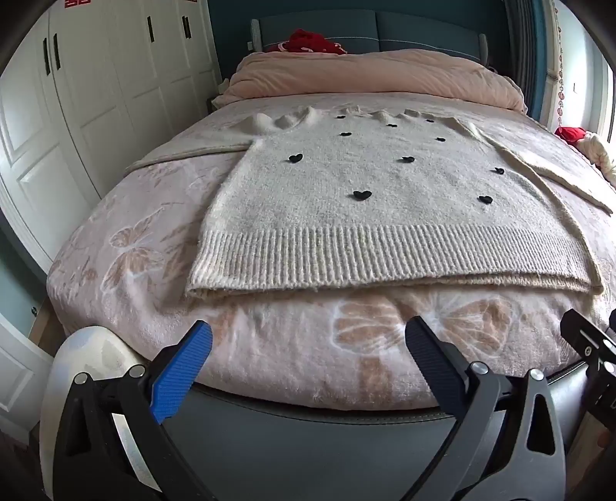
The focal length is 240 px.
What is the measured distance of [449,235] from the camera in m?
0.182

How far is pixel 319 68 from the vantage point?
0.782 m

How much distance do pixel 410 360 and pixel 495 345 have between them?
0.072 meters

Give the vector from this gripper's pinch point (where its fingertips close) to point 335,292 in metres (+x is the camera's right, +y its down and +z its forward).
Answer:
(0.021, -0.004, 0.040)

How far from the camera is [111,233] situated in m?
0.256

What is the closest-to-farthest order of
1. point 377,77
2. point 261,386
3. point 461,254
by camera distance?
point 261,386, point 461,254, point 377,77

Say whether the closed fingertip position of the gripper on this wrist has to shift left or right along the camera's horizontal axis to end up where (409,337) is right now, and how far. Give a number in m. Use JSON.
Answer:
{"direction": "right", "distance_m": 0.050}

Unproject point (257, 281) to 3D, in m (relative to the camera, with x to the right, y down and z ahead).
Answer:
(-0.036, 0.023, 0.169)

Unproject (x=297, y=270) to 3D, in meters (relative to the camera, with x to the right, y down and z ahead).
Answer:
(-0.007, 0.015, 0.174)

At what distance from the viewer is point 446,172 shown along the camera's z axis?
26.9 cm

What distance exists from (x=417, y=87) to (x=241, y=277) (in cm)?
112.7

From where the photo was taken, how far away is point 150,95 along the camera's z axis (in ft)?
3.210

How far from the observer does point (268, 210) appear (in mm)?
230

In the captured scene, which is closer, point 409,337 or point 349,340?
point 409,337

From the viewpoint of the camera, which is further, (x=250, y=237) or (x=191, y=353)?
(x=250, y=237)

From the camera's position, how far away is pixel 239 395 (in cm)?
14.1

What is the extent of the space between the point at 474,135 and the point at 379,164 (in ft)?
1.037

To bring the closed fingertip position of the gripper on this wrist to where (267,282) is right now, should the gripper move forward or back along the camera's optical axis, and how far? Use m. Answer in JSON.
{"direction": "forward", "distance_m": 0.037}

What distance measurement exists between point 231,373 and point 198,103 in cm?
198.7

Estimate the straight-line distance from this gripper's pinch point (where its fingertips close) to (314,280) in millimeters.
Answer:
39

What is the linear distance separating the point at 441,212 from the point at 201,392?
0.263 m

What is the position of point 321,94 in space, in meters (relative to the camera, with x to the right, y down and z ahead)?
(0.055, -0.621, 0.803)

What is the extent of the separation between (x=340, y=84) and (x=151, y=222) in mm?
918

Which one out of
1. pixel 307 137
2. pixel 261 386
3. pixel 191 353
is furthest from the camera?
pixel 307 137

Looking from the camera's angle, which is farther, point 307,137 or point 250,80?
point 250,80

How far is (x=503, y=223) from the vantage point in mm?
184

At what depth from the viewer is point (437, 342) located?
7.9cm
